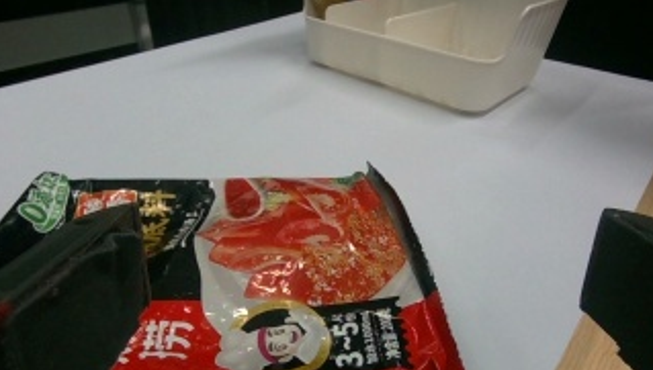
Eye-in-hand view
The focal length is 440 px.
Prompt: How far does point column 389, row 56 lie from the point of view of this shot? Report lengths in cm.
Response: 41.8

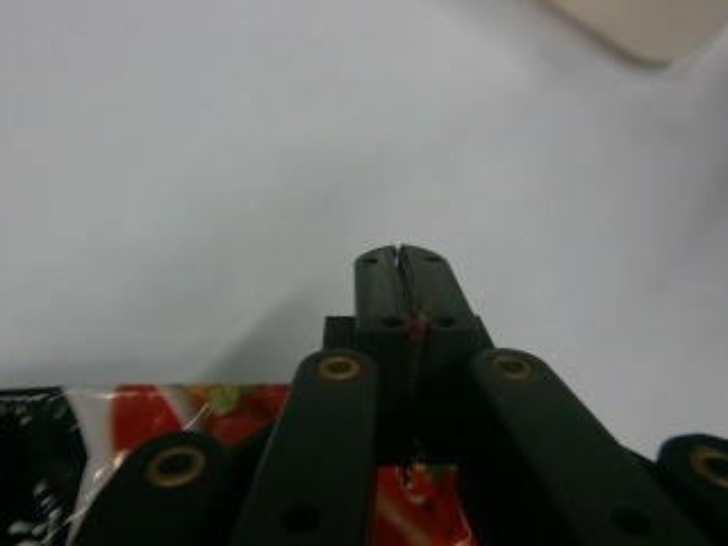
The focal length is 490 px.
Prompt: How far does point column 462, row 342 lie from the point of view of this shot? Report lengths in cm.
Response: 8.0

